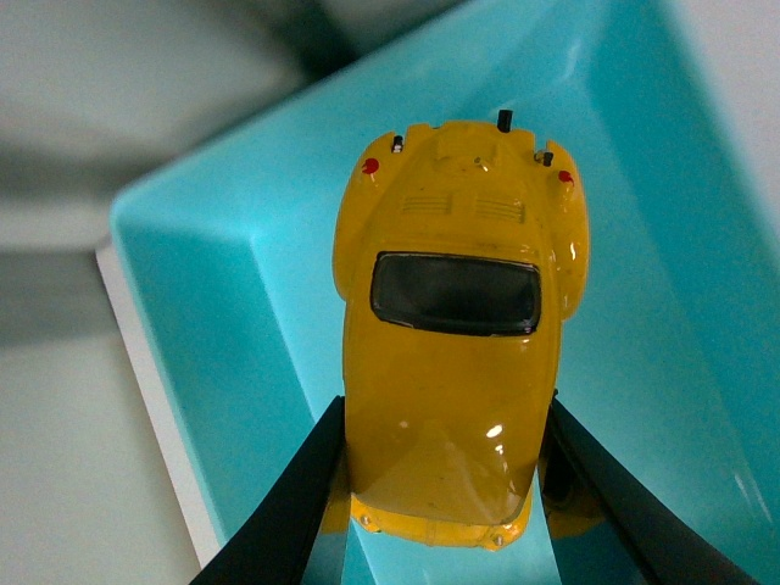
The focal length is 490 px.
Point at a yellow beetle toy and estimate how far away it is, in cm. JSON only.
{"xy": [458, 329], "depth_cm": 7.4}
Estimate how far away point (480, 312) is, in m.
0.073
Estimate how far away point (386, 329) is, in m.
0.076
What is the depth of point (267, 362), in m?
0.291
